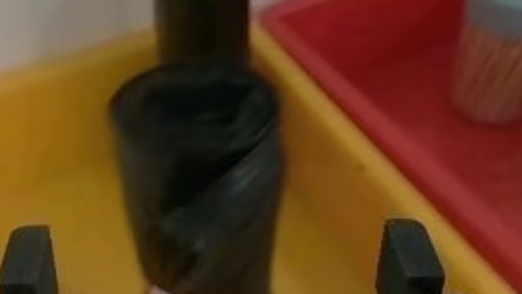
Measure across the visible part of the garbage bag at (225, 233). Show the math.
Real size: about 4.1 cm
Endpoints: (136, 242), (275, 229)
Apparent size = sqrt((275 - 136)^2 + (242 - 229)^2) = 140 px
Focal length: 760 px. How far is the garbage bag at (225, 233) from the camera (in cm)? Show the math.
Depth = focal length * real size / apparent size = 760 * 4.1 / 140 = 22.3 cm
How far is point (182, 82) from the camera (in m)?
0.220
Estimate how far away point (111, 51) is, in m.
0.394
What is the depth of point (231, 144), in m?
0.202
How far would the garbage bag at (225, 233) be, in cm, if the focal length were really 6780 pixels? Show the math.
Depth = focal length * real size / apparent size = 6780 * 4.1 / 140 = 198.6 cm
